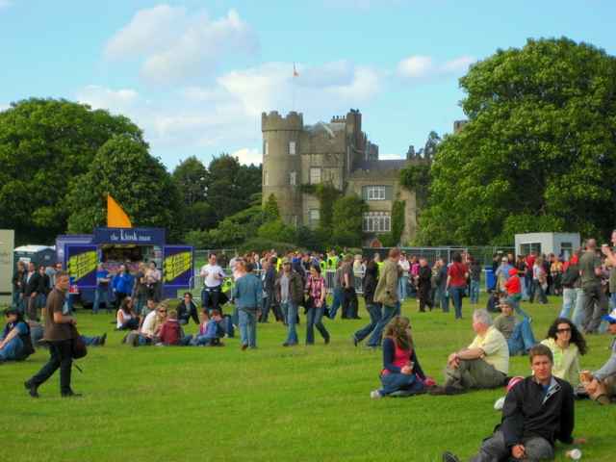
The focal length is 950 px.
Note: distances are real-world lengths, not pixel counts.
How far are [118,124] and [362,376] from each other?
5885 cm

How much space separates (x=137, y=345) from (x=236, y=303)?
296 centimetres

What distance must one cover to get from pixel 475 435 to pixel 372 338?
8.04m

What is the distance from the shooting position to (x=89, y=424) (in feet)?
36.0

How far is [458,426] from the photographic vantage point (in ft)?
33.0

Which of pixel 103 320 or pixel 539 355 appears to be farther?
pixel 103 320

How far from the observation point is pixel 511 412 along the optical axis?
28.1 feet

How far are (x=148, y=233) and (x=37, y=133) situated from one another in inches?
1303

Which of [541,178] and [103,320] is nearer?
[103,320]

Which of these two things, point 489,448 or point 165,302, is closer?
point 489,448

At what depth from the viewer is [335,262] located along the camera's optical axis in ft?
137

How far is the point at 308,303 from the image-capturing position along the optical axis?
18.6 m

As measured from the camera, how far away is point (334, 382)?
13.4 meters

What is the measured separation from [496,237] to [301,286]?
33409 millimetres

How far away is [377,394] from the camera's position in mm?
12039

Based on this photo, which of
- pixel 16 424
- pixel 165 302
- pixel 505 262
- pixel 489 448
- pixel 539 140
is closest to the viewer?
pixel 489 448

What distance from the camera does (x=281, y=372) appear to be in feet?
49.0

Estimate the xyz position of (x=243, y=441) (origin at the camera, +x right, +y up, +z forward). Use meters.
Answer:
(-0.66, -2.16, 9.72)

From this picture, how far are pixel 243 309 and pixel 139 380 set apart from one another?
373 centimetres

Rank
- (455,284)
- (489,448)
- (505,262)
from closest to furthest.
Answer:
(489,448)
(455,284)
(505,262)

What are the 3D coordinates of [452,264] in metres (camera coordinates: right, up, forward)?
(4.01, -0.92, 26.22)

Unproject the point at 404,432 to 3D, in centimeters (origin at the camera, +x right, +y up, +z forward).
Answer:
(101, -210, 985)

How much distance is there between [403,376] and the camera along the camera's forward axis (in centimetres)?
1200
